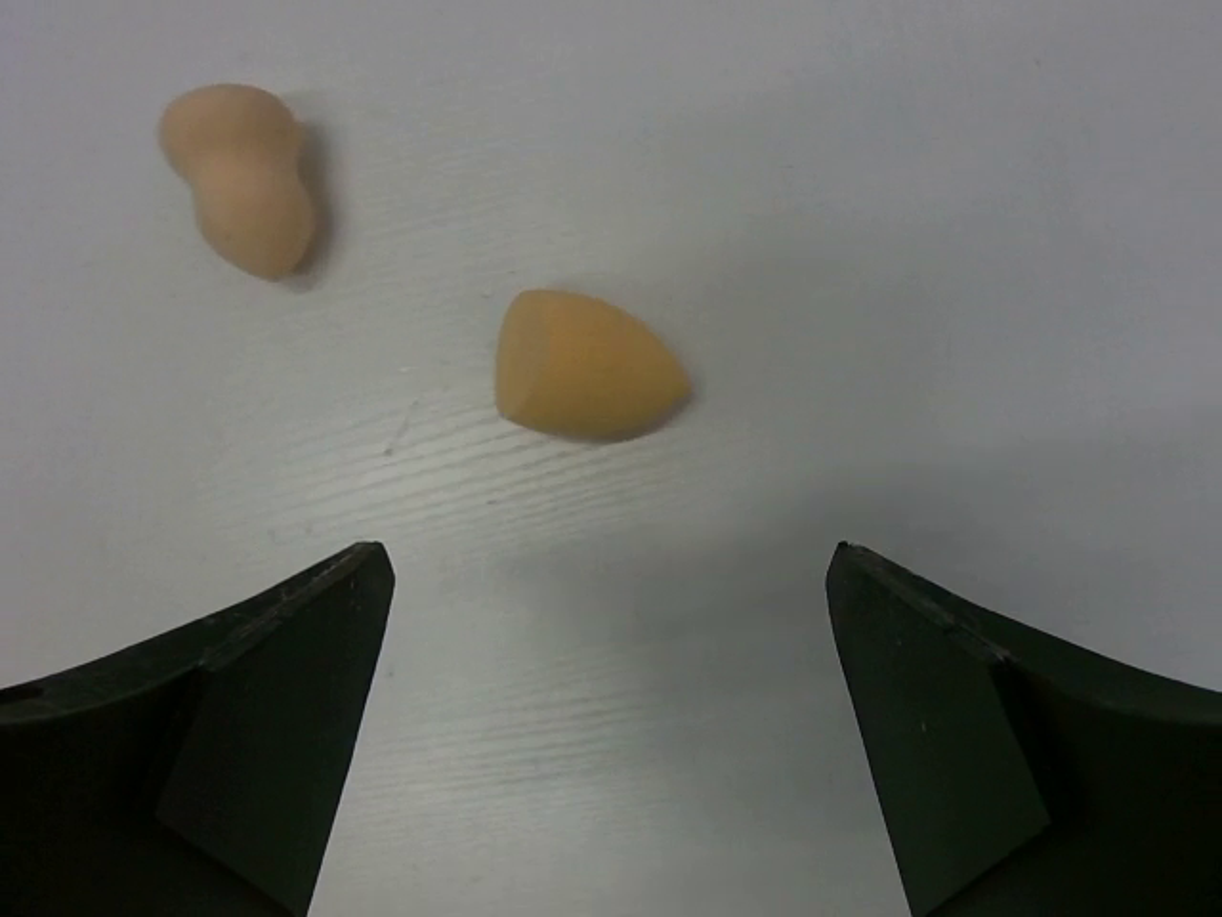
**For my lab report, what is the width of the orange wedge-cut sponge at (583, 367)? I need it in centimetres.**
3.7 centimetres

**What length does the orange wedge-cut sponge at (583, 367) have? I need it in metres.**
0.054 metres

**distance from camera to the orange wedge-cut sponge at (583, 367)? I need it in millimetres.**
195 millimetres

